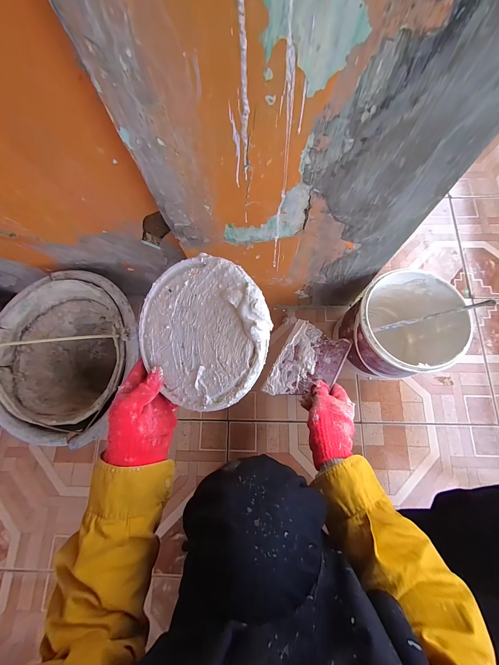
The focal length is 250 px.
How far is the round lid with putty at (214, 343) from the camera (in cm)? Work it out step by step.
Edge pixels: (205, 253), (205, 411)
True size ≈ 18.0 cm
Size in pixels = 411 − 253 = 158 px
Depth = focal length × true size / size in pixels = 250 × 18.0 / 158 = 28.5 cm
